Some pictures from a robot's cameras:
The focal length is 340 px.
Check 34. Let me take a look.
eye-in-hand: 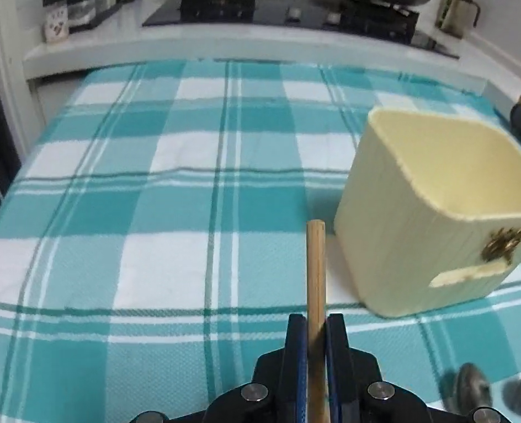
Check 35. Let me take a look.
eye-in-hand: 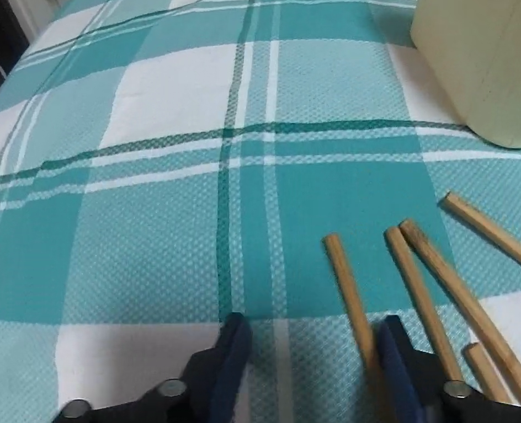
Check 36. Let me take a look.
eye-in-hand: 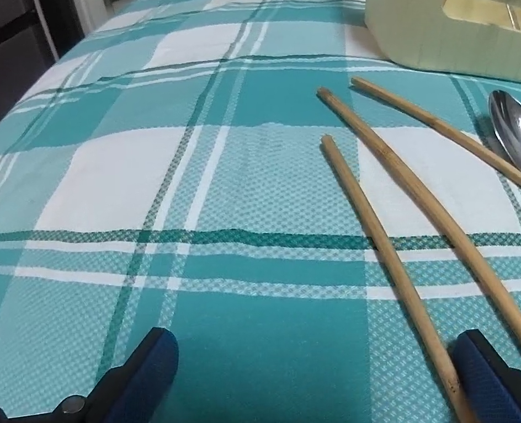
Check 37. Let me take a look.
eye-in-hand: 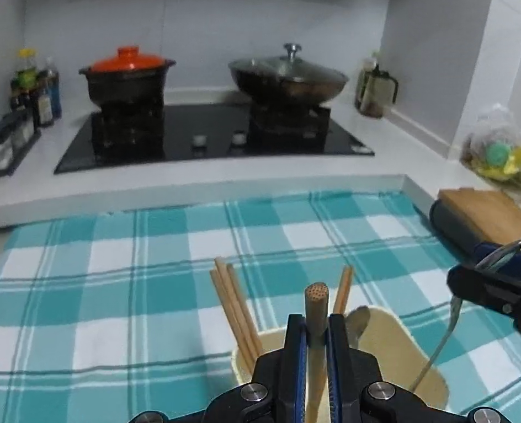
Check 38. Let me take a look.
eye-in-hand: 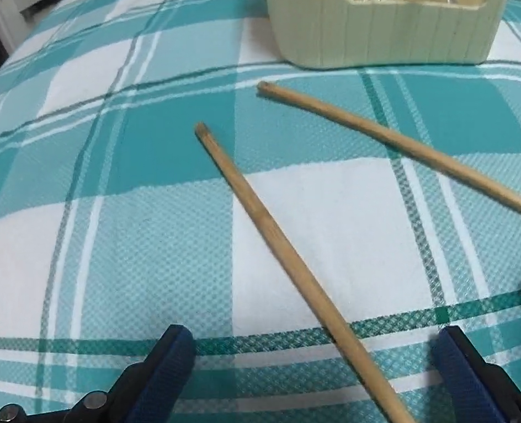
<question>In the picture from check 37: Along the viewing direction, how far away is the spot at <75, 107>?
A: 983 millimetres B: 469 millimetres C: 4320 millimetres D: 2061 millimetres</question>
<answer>A: 983 millimetres</answer>
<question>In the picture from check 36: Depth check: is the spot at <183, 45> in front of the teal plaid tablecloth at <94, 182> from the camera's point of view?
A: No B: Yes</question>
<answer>A: No</answer>
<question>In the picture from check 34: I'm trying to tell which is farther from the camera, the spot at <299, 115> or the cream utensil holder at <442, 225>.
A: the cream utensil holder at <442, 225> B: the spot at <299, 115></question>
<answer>B: the spot at <299, 115></answer>
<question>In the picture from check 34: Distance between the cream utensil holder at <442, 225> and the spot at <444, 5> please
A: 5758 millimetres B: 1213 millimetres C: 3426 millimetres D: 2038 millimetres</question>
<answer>B: 1213 millimetres</answer>
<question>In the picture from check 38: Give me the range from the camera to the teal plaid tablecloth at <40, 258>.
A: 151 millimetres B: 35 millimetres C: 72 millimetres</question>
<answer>A: 151 millimetres</answer>
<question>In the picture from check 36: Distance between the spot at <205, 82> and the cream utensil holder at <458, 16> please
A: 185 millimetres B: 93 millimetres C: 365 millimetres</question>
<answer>A: 185 millimetres</answer>
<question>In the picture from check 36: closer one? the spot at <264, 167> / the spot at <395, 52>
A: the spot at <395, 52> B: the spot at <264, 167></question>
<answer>B: the spot at <264, 167></answer>
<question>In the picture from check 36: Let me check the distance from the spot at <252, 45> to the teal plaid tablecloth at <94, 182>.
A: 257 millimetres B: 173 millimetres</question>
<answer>B: 173 millimetres</answer>
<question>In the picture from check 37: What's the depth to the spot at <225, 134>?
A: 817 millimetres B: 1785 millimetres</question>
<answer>A: 817 millimetres</answer>
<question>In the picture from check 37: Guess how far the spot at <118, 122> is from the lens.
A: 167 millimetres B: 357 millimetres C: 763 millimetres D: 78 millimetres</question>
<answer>C: 763 millimetres</answer>
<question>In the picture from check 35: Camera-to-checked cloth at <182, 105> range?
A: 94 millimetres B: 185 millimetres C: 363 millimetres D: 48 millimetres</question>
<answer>B: 185 millimetres</answer>
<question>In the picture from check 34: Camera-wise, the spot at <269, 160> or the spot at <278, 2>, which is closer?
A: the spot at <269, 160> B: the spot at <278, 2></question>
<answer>A: the spot at <269, 160></answer>
